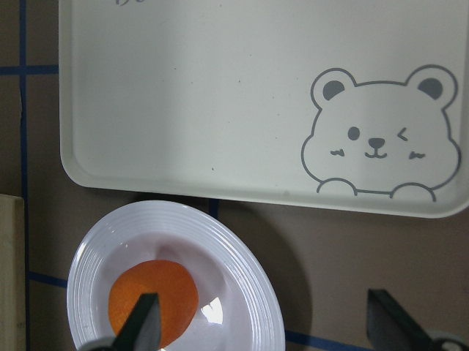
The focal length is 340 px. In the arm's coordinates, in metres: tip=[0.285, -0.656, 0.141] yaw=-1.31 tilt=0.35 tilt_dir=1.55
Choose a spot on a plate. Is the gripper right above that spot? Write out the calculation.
Plate: at (238, 316)
Where the gripper would land: (304, 239)
Gap right in the image ≈ -0.059 m
Gap up in the image ≈ -0.069 m
Image right, in the arm's axes = (cos(yaw), sin(yaw)) = (cos(-1.31), sin(-1.31)) = (0.258, -0.966)
Image up, in the arm's axes = (-sin(yaw), cos(yaw)) = (0.966, 0.258)
Move = gap right × image right + gap up × image up = -0.059 × (0.258, -0.966) + (-0.069) × (0.966, 0.258) = (-0.082, 0.039) m
Goal = tip + move = (0.285, -0.656) + (-0.082, 0.039) = (0.203, -0.617) m
Distance to move = √((-0.082)² + 0.039²) = 0.091 m
Lined up (within 0.02 m)? 0.091 ≥ 0.02, so no
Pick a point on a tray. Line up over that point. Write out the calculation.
Tray: at (325, 104)
Where the gripper would land: (304, 239)
Gap right in the image ≈ 0.019 m
Gap up in the image ≈ 0.113 m
Image right, in the arm's axes = (cos(yaw), sin(yaw)) = (cos(-1.31), sin(-1.31)) = (0.258, -0.966)
Image up, in the arm's axes = (-sin(yaw), cos(yaw)) = (0.966, 0.258)
Move = gap right × image right + gap up × image up = 0.019 × (0.258, -0.966) + 0.113 × (0.966, 0.258) = (0.114, 0.011) m
Goal = tip + move = (0.285, -0.656) + (0.114, 0.011) = (0.399, -0.645) m
Distance to move = √(0.114² + 0.011²) = 0.115 m
Lined up already (within 0.02 m)? 0.115 ≥ 0.02, so no
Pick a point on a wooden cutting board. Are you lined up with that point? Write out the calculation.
Wooden cutting board: at (12, 206)
Where the gripper would land: (304, 239)
Gap right in the image ≈ -0.334 m
Gap up in the image ≈ 0.024 m
Image right, in the arm's axes = (cos(yaw), sin(yaw)) = (cos(-1.31), sin(-1.31)) = (0.258, -0.966)
Image up, in the arm's axes = (-sin(yaw), cos(yaw)) = (0.966, 0.258)
Move = gap right × image right + gap up × image up = -0.334 × (0.258, -0.966) + 0.024 × (0.966, 0.258) = (-0.063, 0.329) m
Goal = tip + move = (0.285, -0.656) + (-0.063, 0.329) = (0.222, -0.327) m
Distance to move = √((-0.063)² + 0.329²) = 0.335 m
Lined up (within 0.02 m)? 0.335 ≥ 0.02, so no
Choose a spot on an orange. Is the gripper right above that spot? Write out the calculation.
Orange: at (163, 277)
Where the gripper would land: (304, 239)
Gap right in the image ≈ -0.111 m
Gap up in the image ≈ -0.027 m
Image right, in the arm's axes = (cos(yaw), sin(yaw)) = (cos(-1.31), sin(-1.31)) = (0.258, -0.966)
Image up, in the arm's axes = (-sin(yaw), cos(yaw)) = (0.966, 0.258)
Move = gap right × image right + gap up × image up = -0.111 × (0.258, -0.966) + (-0.027) × (0.966, 0.258) = (-0.055, 0.100) m
Goal = tip + move = (0.285, -0.656) + (-0.055, 0.100) = (0.230, -0.556) m
Distance to move = √((-0.055)² + 0.100²) = 0.114 m
Lined up (within 0.02 m)? 0.114 ≥ 0.02, so no
